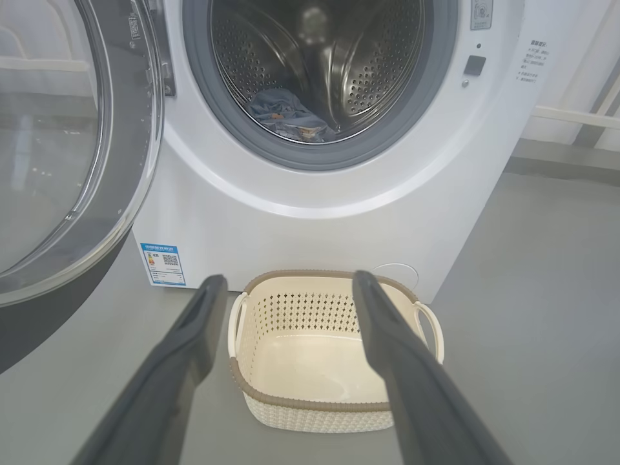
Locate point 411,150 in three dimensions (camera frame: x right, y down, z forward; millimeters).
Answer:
(146, -117, 455)

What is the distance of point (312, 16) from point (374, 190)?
42.5 centimetres

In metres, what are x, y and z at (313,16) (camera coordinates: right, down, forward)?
(0.008, -0.450, 0.641)

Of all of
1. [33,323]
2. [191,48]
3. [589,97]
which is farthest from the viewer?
[589,97]

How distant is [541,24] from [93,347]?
2.557 ft

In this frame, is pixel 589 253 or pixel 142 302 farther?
pixel 589 253

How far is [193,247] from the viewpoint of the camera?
543 millimetres

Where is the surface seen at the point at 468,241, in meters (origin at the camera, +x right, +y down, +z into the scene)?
(0.422, 0.027, 0.853)

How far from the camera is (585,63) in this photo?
3.787ft

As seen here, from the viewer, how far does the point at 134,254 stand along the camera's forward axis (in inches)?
26.87

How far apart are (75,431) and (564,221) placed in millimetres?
1300

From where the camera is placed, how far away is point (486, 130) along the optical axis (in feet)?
1.379

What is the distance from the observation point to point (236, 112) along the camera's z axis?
416 millimetres

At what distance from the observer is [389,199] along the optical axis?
488 mm

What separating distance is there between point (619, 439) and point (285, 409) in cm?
52.7

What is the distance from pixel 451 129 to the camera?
43.6 centimetres

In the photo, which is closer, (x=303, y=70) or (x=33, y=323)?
(x=33, y=323)

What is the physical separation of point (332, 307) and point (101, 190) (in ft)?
1.313

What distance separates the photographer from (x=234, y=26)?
0.616 metres

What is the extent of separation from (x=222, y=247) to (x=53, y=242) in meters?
0.299

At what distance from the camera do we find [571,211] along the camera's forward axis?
3.437 ft

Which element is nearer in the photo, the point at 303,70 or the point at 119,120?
the point at 119,120

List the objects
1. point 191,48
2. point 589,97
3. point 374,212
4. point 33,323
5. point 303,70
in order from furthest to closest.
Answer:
1. point 589,97
2. point 303,70
3. point 374,212
4. point 191,48
5. point 33,323
